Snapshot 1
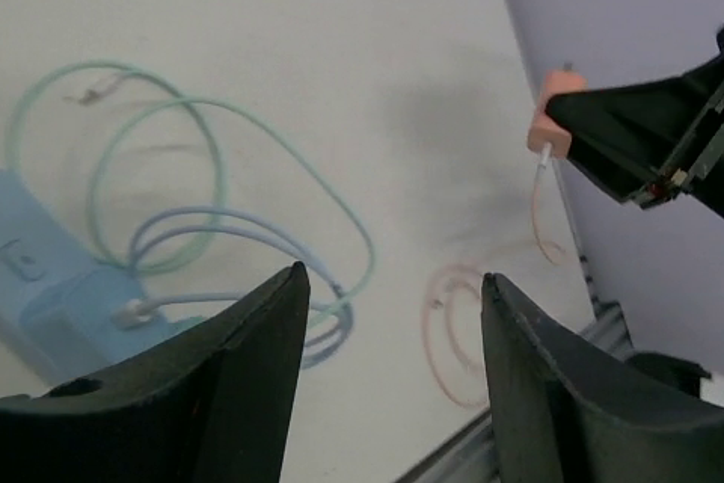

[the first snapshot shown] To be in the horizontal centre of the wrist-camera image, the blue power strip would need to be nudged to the right.
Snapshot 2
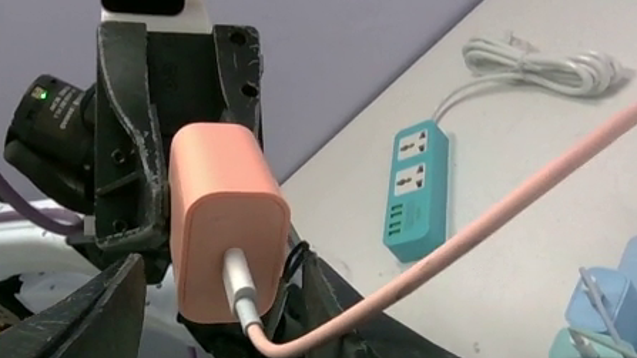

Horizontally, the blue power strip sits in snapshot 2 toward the right.
